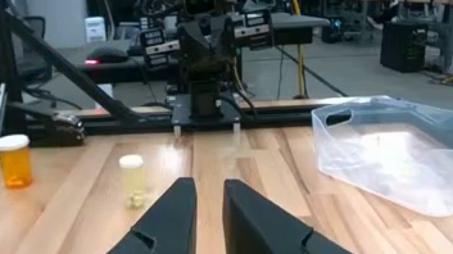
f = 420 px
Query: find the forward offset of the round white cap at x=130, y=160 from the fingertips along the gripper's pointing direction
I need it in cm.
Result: 35.4 cm.
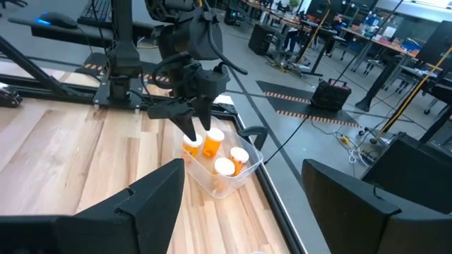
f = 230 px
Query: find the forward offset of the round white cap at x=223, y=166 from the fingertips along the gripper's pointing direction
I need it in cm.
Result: 33.8 cm.
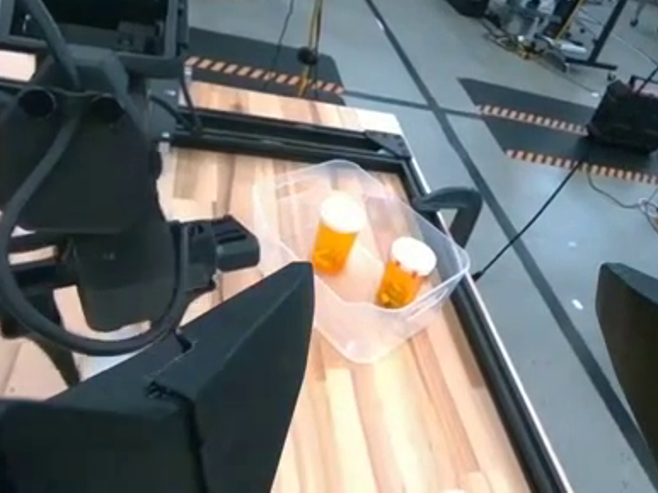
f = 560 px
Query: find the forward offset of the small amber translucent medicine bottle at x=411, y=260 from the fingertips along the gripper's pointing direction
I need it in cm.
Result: 37.9 cm.
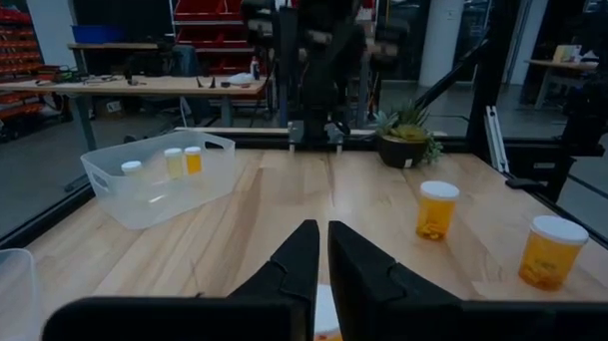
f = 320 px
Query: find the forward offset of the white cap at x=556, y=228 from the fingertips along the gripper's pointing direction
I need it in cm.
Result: 19.2 cm.
